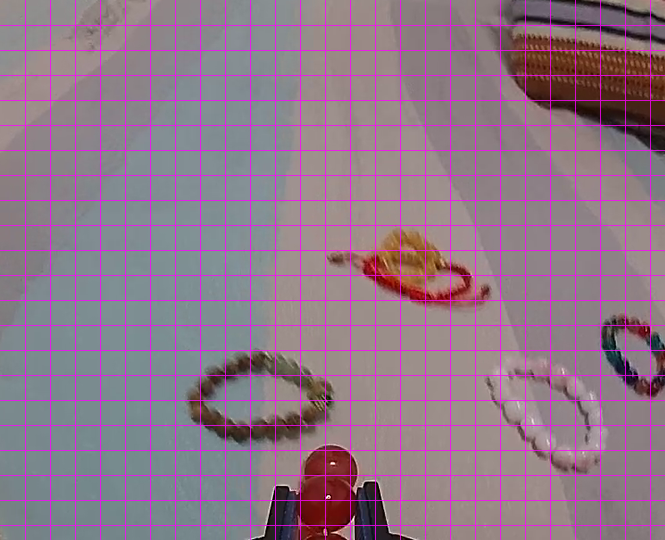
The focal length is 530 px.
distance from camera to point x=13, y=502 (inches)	7.4
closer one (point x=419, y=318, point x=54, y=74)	point x=419, y=318
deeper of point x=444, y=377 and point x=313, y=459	point x=444, y=377
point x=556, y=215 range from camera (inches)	18.0
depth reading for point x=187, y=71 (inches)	26.0
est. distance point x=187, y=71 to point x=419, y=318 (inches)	20.4
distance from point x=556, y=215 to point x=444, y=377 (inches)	10.2
